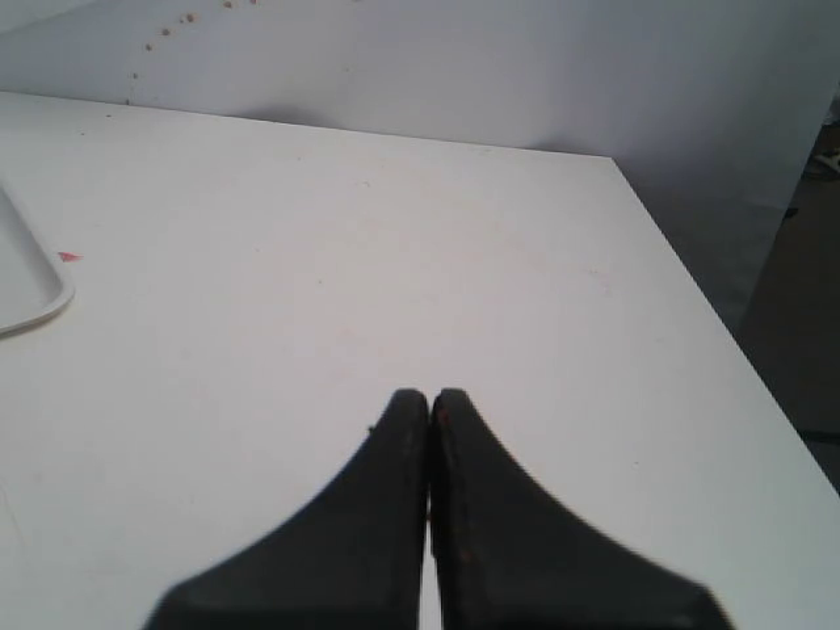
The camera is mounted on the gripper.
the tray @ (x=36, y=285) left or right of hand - Left
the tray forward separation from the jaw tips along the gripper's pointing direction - 28.9 centimeters
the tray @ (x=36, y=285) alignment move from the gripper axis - Left: 24.0 centimeters, down: 6.9 centimeters
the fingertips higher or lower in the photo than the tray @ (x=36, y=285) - Lower
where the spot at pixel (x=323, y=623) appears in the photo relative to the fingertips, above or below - Below
